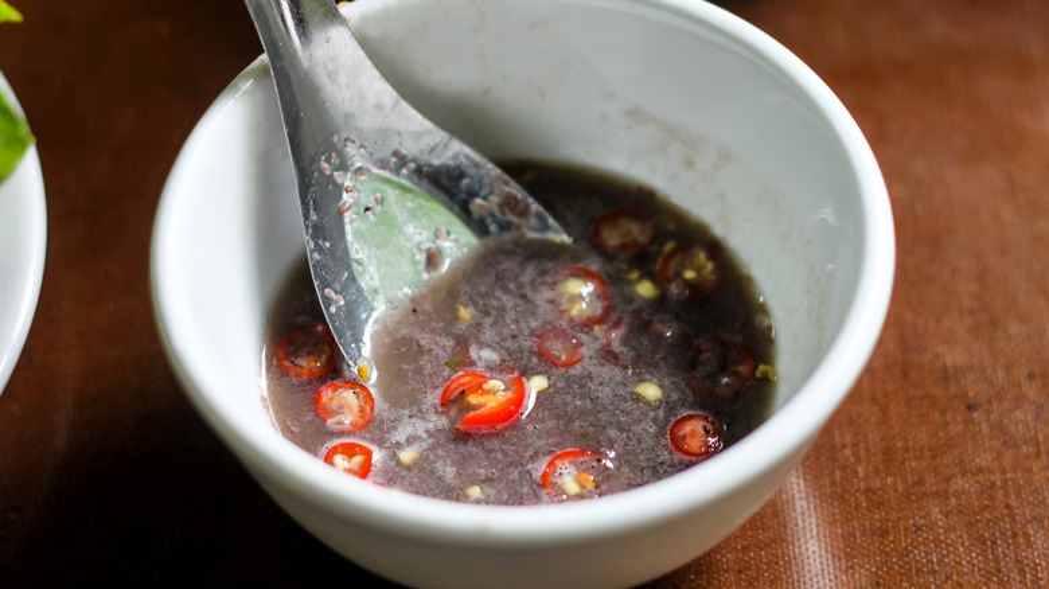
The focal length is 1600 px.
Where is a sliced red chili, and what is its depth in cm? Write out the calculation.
Position in the image: (486, 401)
Endpoints: (441, 397), (523, 404)
Size in the image = sqrt((523 - 441)^2 + (404 - 397)^2) = 82 px
True size ≈ 1.2 cm
Distance from the camera = focal length * true size / size in the image = 1600 * 1.2 / 82 = 23.4 cm
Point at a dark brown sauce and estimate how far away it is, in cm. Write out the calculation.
Position in the image: (511, 348)
Endpoints: (273, 413), (765, 308)
Size in the image = sqrt((765 - 273)^2 + (413 - 308)^2) = 503 px
True size ≈ 7.3 cm
Distance from the camera = focal length * true size / size in the image = 1600 * 7.3 / 503 = 23.2 cm
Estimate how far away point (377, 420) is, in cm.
22.4
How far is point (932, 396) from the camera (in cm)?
24.7
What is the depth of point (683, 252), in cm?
24.9
